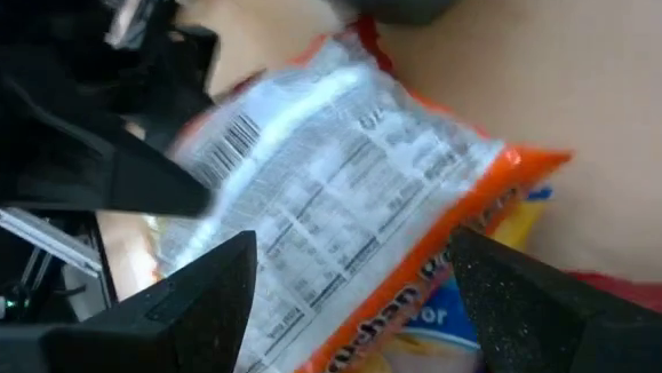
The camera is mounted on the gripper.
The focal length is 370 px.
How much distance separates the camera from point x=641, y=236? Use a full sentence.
From the viewpoint of this photo, point x=641, y=236 is 5.1 inches away.
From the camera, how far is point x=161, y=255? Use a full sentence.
From where the picture was taken, point x=161, y=255 is about 5.6 inches away.
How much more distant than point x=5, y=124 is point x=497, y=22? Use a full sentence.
From the camera, point x=497, y=22 is more distant than point x=5, y=124 by 2.3 inches.
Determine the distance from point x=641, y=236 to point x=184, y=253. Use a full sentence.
The distance from point x=641, y=236 to point x=184, y=253 is 6.4 inches.
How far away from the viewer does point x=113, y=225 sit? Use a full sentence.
Seen from the camera, point x=113, y=225 lies at a depth of 16.8 inches.
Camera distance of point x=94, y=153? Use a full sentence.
The range from the camera to point x=94, y=153 is 4.9 inches.
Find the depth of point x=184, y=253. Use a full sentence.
Point x=184, y=253 sits 5.2 inches from the camera.
